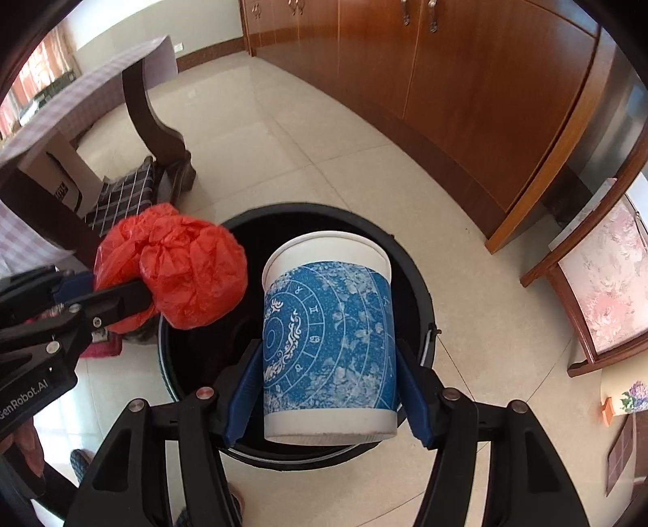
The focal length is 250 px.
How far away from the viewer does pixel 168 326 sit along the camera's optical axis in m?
0.191

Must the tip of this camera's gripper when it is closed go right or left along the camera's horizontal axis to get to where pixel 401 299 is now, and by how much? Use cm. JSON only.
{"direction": "right", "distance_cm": 7.0}

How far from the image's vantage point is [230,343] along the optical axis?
1.017ft

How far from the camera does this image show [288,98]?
2.831 ft

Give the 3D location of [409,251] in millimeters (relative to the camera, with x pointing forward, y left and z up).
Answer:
(506, -176, 59)

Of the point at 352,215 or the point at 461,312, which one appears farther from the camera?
the point at 461,312

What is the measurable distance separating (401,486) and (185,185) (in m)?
0.852

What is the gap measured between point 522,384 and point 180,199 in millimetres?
973

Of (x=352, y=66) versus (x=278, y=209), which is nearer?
(x=278, y=209)

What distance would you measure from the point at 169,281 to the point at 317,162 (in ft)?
2.083

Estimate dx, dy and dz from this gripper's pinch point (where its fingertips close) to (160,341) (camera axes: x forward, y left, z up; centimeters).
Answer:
(5.1, 14.9, -1.9)

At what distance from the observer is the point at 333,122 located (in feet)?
2.452

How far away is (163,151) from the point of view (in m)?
0.484

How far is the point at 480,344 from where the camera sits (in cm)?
41.5

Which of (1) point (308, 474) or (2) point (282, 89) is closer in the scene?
(1) point (308, 474)

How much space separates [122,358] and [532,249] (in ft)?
3.527

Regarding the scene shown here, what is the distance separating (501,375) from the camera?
0.383 m

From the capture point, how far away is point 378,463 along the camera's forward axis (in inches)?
12.97

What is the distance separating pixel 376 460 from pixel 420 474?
92mm

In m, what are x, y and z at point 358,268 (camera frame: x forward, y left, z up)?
(0.105, -0.013, 0.005)

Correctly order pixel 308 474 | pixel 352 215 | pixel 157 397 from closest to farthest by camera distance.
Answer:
pixel 352 215, pixel 308 474, pixel 157 397

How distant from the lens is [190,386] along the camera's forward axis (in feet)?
0.608

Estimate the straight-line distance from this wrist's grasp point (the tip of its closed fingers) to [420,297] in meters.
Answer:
0.110

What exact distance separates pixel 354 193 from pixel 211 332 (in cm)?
46.1

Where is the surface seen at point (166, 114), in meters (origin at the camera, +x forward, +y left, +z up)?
(0.937, 0.891, 0.914)

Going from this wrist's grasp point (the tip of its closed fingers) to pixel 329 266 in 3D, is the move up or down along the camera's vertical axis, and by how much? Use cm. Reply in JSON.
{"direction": "up", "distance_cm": 4.2}

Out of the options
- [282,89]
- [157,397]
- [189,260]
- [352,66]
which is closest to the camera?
[189,260]
